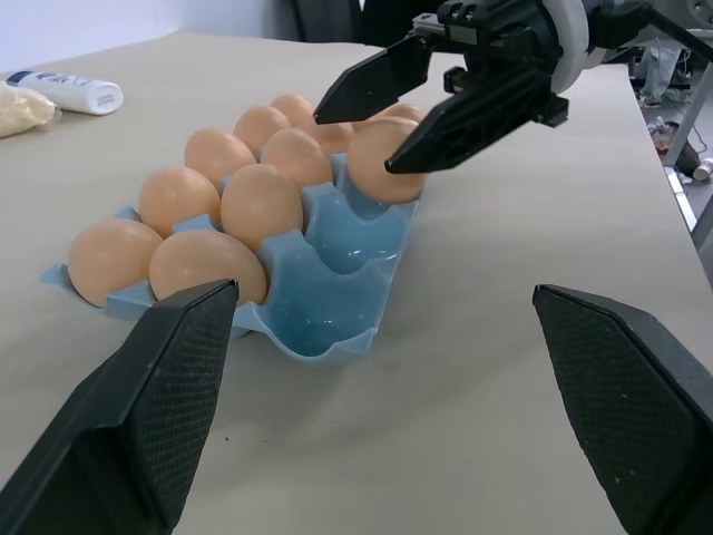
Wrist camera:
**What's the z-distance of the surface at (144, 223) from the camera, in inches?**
7.1in

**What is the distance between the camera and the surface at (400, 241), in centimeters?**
17.2cm

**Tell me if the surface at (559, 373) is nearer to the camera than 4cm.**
no

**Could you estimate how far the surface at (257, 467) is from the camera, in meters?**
0.125m

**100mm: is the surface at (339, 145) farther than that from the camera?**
yes

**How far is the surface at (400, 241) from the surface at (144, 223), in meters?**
0.105m

